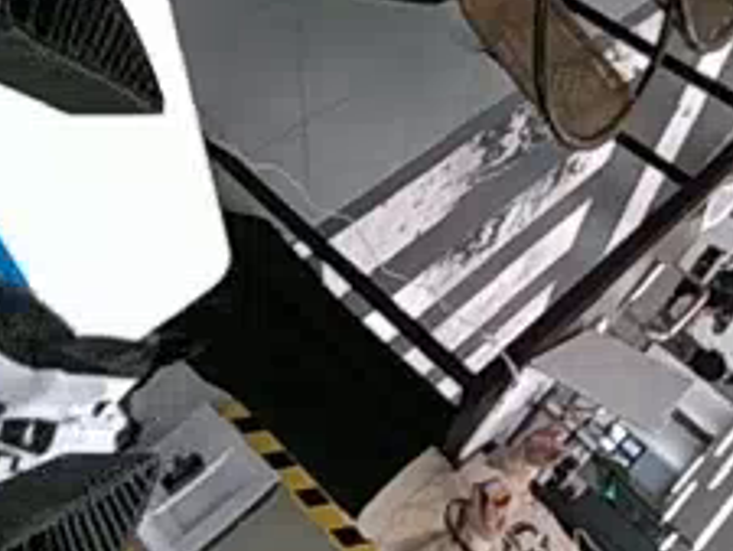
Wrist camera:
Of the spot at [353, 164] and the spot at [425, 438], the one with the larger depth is the spot at [353, 164].
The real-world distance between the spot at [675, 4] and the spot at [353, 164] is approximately 1.11 m.
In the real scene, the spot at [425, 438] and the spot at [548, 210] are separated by 2.76 m, point to point.
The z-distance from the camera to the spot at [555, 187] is 3.91 m.
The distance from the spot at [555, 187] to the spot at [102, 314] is 3.54 m.
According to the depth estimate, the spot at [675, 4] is 1.45 m from the camera.
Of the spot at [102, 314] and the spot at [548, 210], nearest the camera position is the spot at [102, 314].
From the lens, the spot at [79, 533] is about 0.14 m away.
